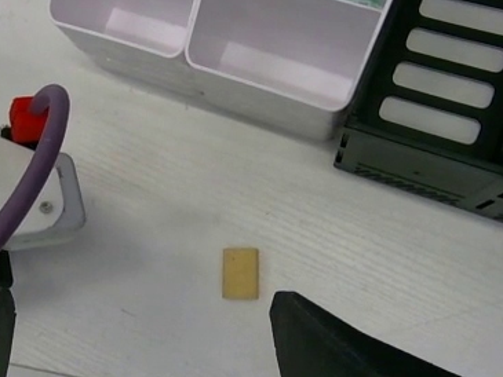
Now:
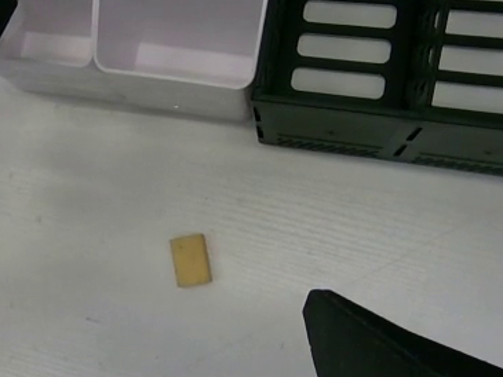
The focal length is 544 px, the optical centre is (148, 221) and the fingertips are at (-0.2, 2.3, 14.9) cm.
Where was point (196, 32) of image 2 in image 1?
[293, 41]
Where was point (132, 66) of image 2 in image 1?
[219, 64]
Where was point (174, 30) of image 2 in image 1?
[270, 36]
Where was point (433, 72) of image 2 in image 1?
out of view
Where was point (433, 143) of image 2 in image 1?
out of view
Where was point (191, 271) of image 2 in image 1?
[239, 284]
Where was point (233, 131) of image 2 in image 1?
[310, 149]
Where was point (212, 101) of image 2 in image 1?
[298, 116]
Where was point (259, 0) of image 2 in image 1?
[373, 23]
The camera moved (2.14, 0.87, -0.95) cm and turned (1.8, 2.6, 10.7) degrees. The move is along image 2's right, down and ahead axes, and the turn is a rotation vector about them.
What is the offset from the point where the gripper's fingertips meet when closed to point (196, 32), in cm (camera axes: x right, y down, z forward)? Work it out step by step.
In image 1: (293, 41)
Lens distortion: small
Corrected for the turn = (293, 41) rotated by (-1.8, -2.6, -10.7) degrees = (232, 40)
Parallax in x = 232 - 196 = 36 px
Pixels from centre = 232 - 148 = 84 px
Depth = (focal length × move right - pixels from centre × move ahead) / parallax = (544 × 2.14 - 84 × (-0.95)) / 36 = (1164.16 - (-79.8)) / 36 = 1243.96 / 36 = 34.6 cm
Right of the camera = (x - centre x) × depth / focal length = (196 - 148) × 34.6 / 544 = 3.1 cm
Down from the camera = (y - centre y) × depth / focal length = (32 - 221) × 34.6 / 544 = -12.0 cm
From the fingertips = (right, down, depth) - fingertips = (3.1, -12.0, 34.6) - (-0.2, 2.3, 14.9) = (3.3, -14.3, 19.7) cm
Between the fingers? no
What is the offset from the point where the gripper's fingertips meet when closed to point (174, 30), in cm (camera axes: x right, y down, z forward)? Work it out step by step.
In image 1: (270, 36)
Lens distortion: small
Corrected for the turn = (270, 36) rotated by (-1.8, -2.6, -10.7) degrees = (209, 39)
Parallax in x = 209 - 174 = 35 px
Pixels from centre = 209 - 148 = 61 px
Depth = (focal length × move right - pixels from centre × move ahead) / parallax = (544 × 2.14 - 61 × (-0.95)) / 35 = (1164.16 - (-57.95)) / 35 = 1222.11 / 35 = 34.9 cm
Right of the camera = (x - centre x) × depth / focal length = (174 - 148) × 34.9 / 544 = 1.7 cm
Down from the camera = (y - centre y) × depth / focal length = (30 - 221) × 34.9 / 544 = -12.3 cm
From the fingertips = (right, down, depth) - fingertips = (1.7, -12.3, 34.9) - (-0.2, 2.3, 14.9) = (1.9, -14.6, 20.0) cm
Between the fingers? no
